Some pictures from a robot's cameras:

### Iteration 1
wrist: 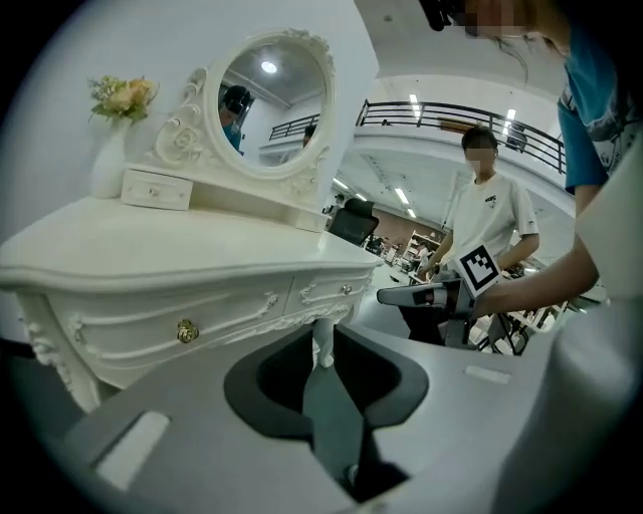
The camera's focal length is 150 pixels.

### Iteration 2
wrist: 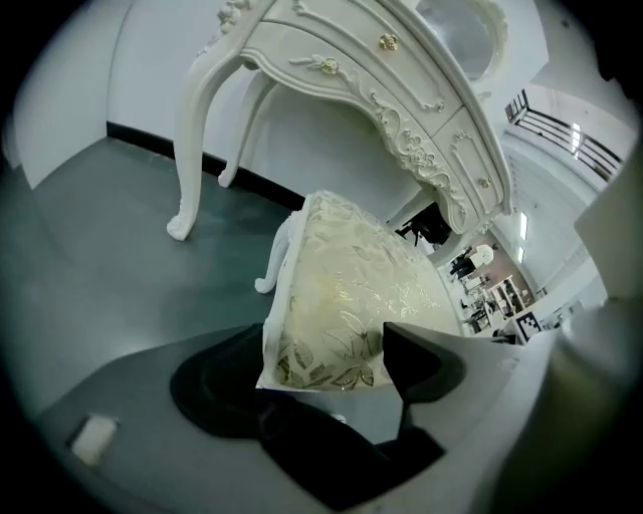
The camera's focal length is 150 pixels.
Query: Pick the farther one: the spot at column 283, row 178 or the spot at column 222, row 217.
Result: the spot at column 283, row 178
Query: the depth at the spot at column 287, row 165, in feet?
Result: 2 ft
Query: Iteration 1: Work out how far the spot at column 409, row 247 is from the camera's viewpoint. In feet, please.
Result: 16 ft
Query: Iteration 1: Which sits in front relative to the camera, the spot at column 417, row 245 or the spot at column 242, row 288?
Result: the spot at column 242, row 288
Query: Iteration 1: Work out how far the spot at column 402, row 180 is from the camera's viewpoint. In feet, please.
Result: 12 ft
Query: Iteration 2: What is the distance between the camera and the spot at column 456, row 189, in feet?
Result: 1 ft
